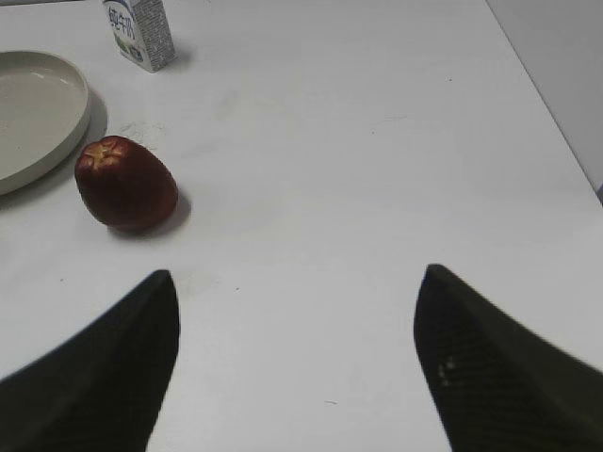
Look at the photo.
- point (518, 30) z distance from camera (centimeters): 53
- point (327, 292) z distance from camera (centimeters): 37
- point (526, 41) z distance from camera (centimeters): 51
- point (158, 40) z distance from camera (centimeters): 55
